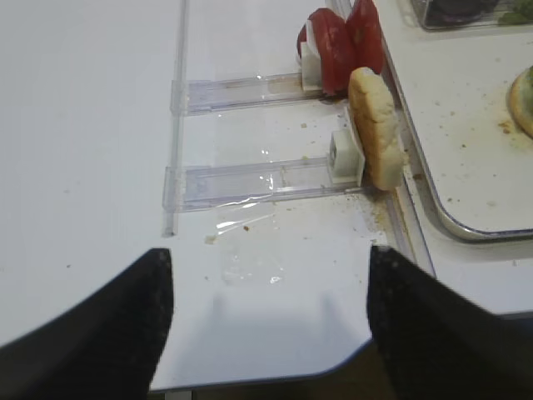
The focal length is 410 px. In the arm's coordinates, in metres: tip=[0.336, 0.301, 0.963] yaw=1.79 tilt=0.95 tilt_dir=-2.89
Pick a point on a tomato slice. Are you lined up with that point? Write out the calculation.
Tomato slice: pixel (363, 27)
Going straight down, the gripper lands at: (278, 364)
Gap right in the image: about 0.076 m
Gap up in the image: about 0.245 m
Image right, in the arm's axes = (cos(yaw), sin(yaw)) = (cos(1.79), sin(1.79)) = (-0.217, 0.976)
Image up, in the arm's axes = (-sin(yaw), cos(yaw)) = (-0.976, -0.217)
Move = gap right * image right + gap up * image up = 0.076 * (-0.217, 0.976) + 0.245 * (-0.976, -0.217) = (-0.256, 0.021) m
Goal = tip + move = (0.336, 0.301) + (-0.256, 0.021) = (0.080, 0.322) m
Distance to move = sqrt((-0.256)^2 + 0.021^2) = 0.257 m
Lined up (within 0.02 m)? 0.257 >= 0.02, so no
